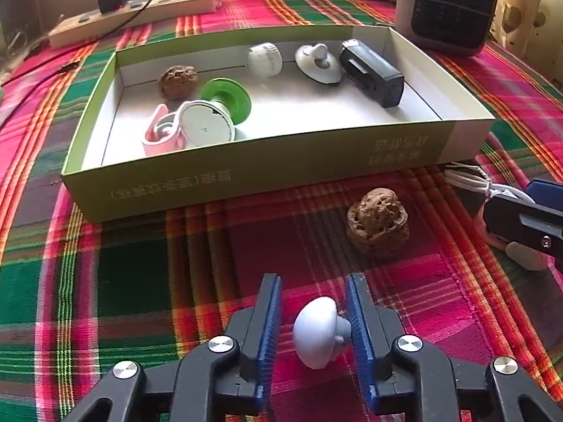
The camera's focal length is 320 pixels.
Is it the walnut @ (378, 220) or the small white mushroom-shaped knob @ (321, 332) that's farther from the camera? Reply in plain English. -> The walnut.
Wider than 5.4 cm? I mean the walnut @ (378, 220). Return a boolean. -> false
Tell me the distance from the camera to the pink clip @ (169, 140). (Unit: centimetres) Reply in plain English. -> Around 15.5 cm.
